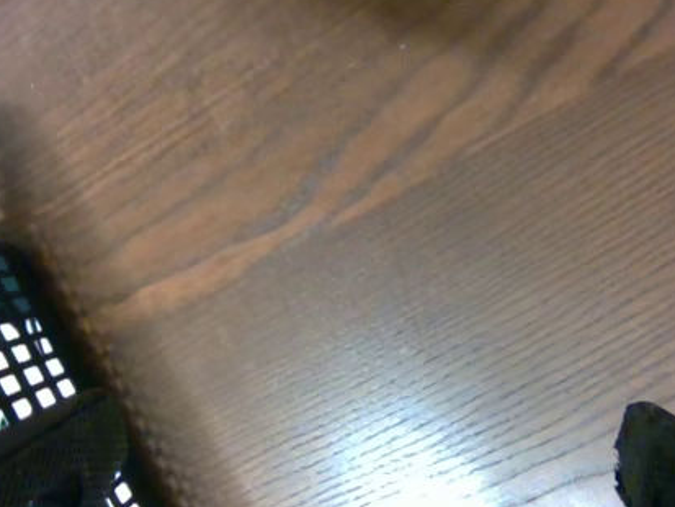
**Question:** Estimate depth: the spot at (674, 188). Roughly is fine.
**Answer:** about 0.23 meters

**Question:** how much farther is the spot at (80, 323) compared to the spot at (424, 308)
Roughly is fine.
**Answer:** about 0.04 meters

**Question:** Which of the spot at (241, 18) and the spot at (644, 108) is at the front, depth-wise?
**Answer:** the spot at (644, 108)

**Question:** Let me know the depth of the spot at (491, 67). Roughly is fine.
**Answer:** about 0.24 meters

